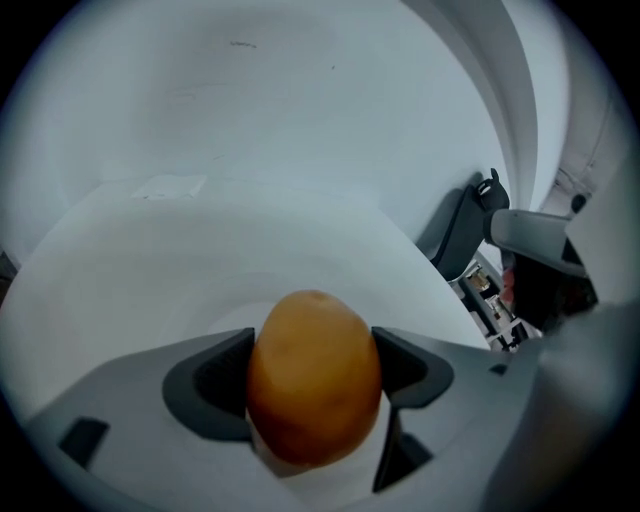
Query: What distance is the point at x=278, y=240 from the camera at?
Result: The camera is 205mm from the point at x=278, y=240.
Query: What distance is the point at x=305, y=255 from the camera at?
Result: The camera is 205mm from the point at x=305, y=255.
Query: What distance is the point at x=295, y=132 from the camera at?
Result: The camera is 258mm from the point at x=295, y=132.
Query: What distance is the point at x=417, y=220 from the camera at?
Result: The camera is 573mm from the point at x=417, y=220.
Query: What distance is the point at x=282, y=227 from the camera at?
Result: The camera is 226mm from the point at x=282, y=227.
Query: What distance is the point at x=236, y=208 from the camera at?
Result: The camera is 219mm from the point at x=236, y=208.
